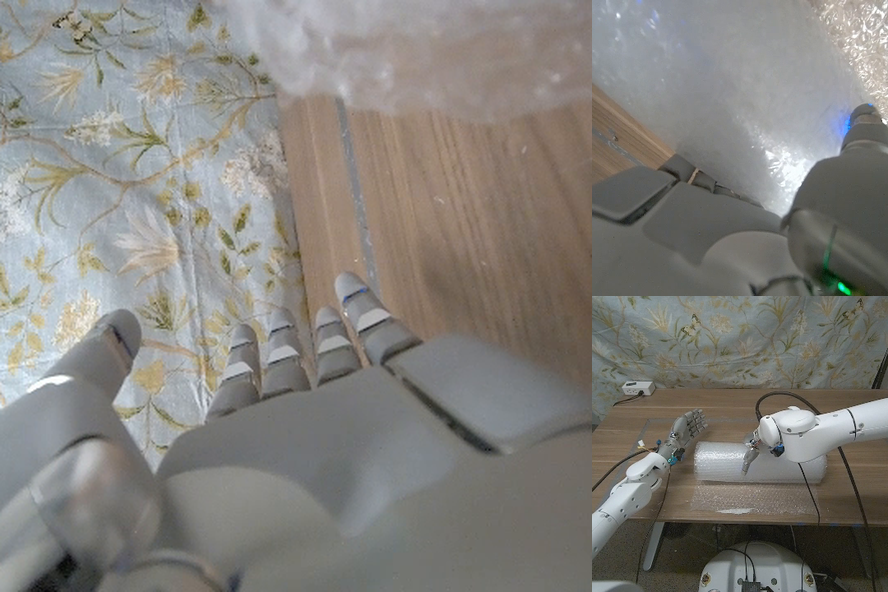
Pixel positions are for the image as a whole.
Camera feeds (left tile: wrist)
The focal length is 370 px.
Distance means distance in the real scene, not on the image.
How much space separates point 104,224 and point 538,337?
0.533 metres

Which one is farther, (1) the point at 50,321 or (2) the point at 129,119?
(2) the point at 129,119

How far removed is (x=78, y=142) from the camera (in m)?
0.566

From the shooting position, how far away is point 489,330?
7.18 inches

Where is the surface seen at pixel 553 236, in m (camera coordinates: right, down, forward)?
(0.086, -0.019, 0.145)

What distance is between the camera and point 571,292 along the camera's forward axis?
0.462 feet

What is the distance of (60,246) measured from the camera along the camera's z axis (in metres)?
0.494

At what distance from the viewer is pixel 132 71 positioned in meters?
0.620

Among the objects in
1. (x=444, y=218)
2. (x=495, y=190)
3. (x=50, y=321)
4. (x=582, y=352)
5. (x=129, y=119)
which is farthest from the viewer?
(x=129, y=119)

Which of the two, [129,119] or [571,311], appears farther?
[129,119]

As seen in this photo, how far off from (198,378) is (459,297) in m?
0.354

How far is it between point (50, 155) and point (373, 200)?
55.0 centimetres

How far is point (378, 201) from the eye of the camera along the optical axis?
27.8cm

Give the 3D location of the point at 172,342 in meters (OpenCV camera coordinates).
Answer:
(-0.170, 0.059, 0.473)

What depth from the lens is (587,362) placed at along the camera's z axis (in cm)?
13.9

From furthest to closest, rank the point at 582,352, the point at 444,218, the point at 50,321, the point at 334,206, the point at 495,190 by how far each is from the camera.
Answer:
the point at 50,321, the point at 334,206, the point at 444,218, the point at 495,190, the point at 582,352

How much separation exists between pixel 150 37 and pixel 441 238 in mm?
692

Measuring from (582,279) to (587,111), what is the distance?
0.153 ft

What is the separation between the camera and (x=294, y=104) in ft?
1.642

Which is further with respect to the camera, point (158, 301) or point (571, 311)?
point (158, 301)

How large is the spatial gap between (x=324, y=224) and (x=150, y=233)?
27.2 cm

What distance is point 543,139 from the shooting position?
0.474 ft

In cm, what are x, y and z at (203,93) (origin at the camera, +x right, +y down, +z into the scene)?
(-16.3, -32.2, 61.9)
